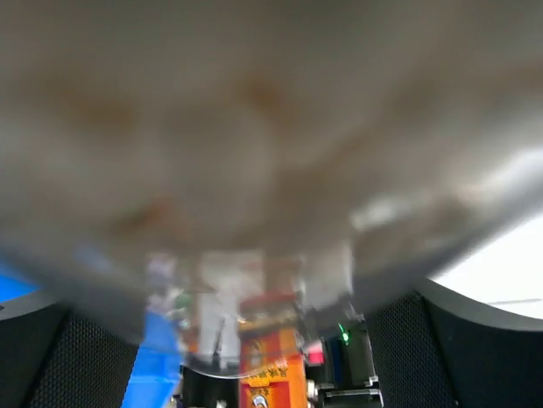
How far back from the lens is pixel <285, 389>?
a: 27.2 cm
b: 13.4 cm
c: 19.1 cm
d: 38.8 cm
a
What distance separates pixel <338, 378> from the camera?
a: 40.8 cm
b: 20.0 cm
a
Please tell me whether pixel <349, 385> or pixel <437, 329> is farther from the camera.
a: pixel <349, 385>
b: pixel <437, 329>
a
